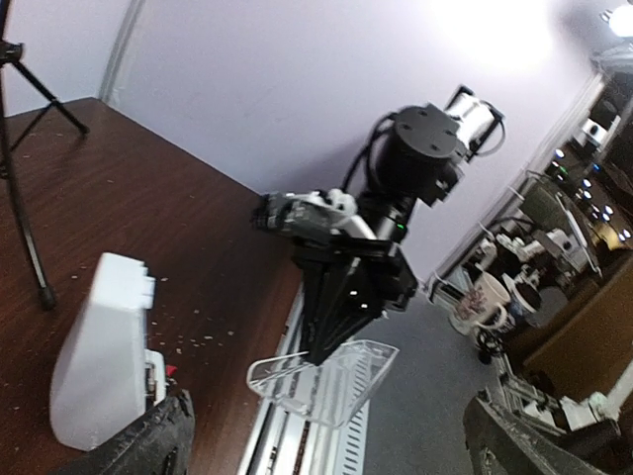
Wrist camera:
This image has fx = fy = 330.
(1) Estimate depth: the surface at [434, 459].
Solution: Depth: 40.4cm.
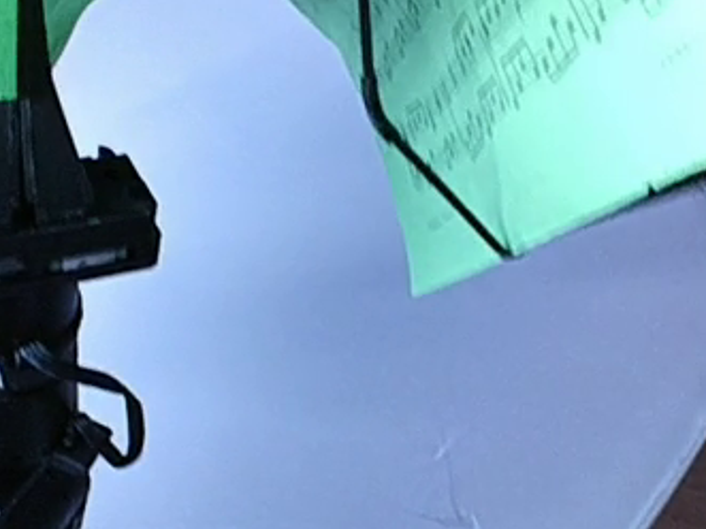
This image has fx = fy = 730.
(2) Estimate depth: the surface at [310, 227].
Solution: Depth: 66.5cm.
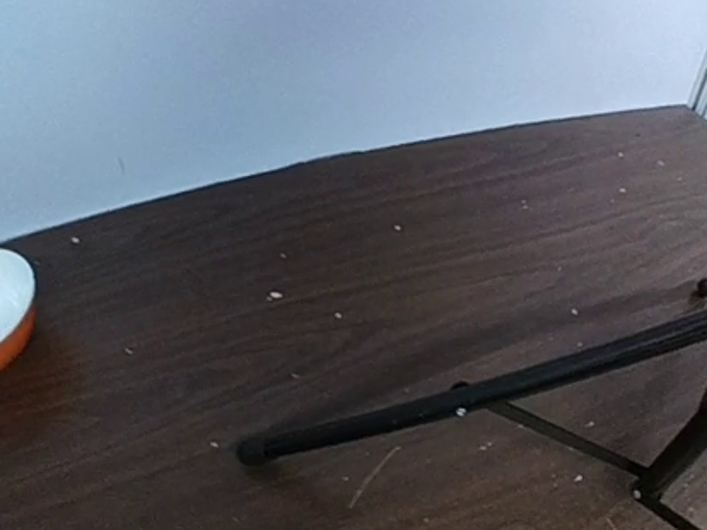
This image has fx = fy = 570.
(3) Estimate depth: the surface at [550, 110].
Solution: Depth: 72.0cm.
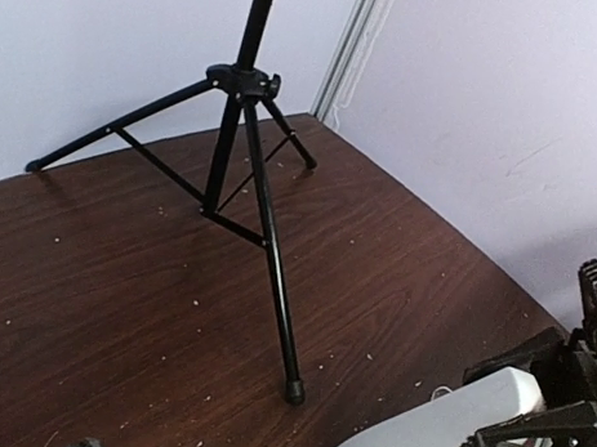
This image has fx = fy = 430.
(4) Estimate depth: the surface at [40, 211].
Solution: Depth: 46.4cm.
